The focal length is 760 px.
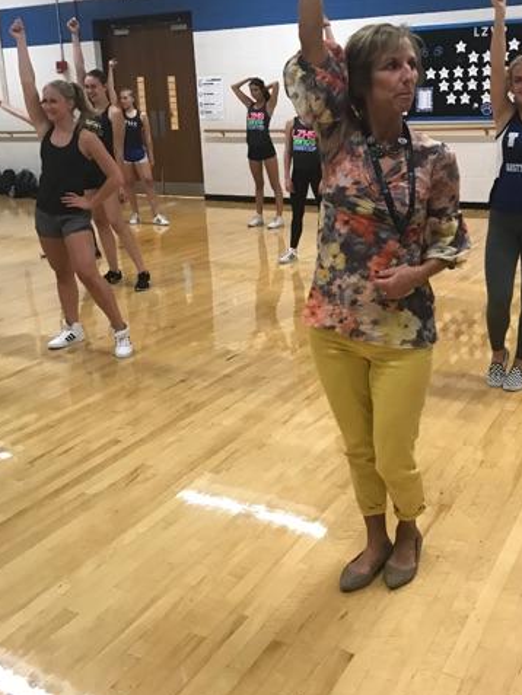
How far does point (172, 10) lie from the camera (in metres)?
10.5

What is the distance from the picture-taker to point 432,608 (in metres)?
2.17

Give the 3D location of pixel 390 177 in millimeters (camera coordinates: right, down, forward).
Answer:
(319, -422, 1842)

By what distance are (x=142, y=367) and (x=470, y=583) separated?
2.46 metres

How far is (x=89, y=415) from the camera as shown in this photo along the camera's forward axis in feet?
12.0

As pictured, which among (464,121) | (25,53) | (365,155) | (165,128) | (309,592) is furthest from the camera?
(165,128)

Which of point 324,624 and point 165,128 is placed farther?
point 165,128

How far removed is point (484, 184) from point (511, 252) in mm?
5844

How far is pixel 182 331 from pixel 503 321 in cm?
209

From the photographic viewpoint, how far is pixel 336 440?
3250 mm

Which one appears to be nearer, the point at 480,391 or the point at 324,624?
the point at 324,624

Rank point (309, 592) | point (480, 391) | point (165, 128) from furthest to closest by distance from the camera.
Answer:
point (165, 128) → point (480, 391) → point (309, 592)

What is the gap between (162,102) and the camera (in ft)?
36.9

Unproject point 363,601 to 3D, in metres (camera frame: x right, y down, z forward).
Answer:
(0.30, 0.74, 2.23)

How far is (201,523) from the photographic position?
2.69 metres

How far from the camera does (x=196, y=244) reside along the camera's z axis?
7.72 metres

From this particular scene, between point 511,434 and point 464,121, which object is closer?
point 511,434

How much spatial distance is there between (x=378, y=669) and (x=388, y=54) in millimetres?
1530

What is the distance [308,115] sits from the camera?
1832mm

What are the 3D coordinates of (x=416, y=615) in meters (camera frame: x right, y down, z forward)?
(0.44, 0.76, 2.15)

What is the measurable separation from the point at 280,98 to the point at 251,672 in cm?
892

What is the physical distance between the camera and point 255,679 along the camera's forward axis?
6.42 ft

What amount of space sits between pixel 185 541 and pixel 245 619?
0.47m
